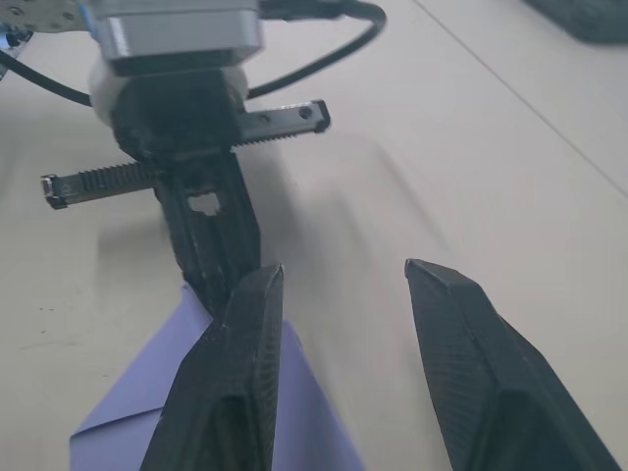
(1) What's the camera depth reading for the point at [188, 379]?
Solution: 6.0cm
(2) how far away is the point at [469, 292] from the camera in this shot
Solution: 7.3cm
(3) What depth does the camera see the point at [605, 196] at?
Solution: 20.6cm
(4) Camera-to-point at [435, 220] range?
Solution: 19.1cm
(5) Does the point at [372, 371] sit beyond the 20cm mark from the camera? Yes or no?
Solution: no
